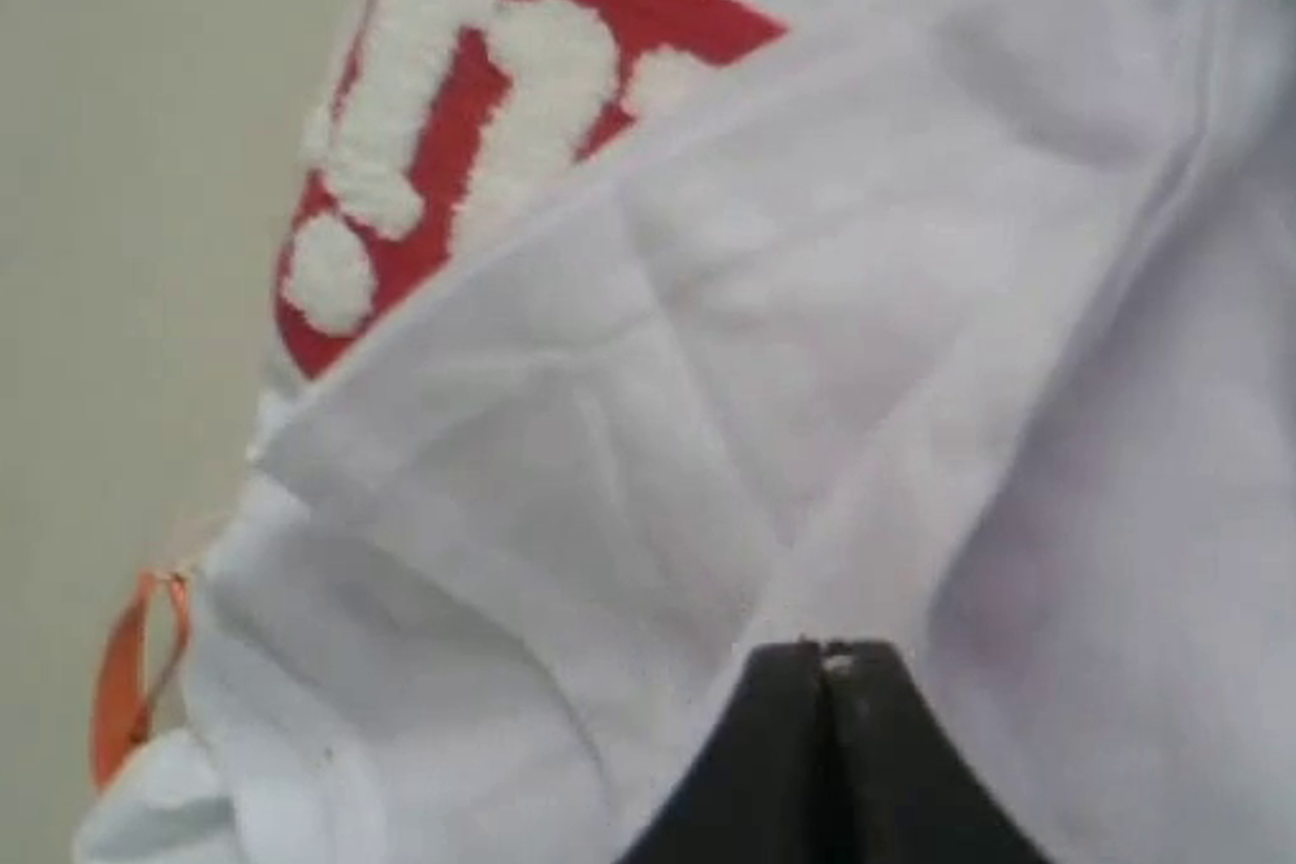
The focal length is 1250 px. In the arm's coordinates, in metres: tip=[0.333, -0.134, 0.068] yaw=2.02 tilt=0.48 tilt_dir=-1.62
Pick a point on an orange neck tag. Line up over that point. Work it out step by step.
Orange neck tag: at (120, 720)
Going straight down, the gripper lands at: (1010, 571)
Error right in the image ~ -0.221 m
Error up in the image ~ -0.069 m
Image right, in the arm's axes = (cos(yaw), sin(yaw)) = (cos(2.02), sin(2.02)) = (-0.434, 0.901)
Image up, in the arm's axes = (-sin(yaw), cos(yaw)) = (-0.901, -0.434)
Move = error right * image right + error up * image up = -0.221 * (-0.434, 0.901) + (-0.069) * (-0.901, -0.434) = (0.158, -0.169) m
Target = tip + move = (0.333, -0.134) + (0.158, -0.169) = (0.491, -0.303) m
Length of the move = sqrt(0.158**2 + (-0.169)**2) = 0.231 m
Lined up before the move (within 0.02 m)? 0.231 >= 0.02, so no
